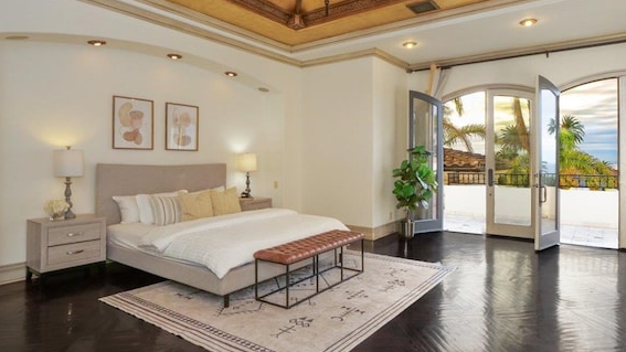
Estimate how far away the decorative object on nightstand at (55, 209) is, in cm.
412.5
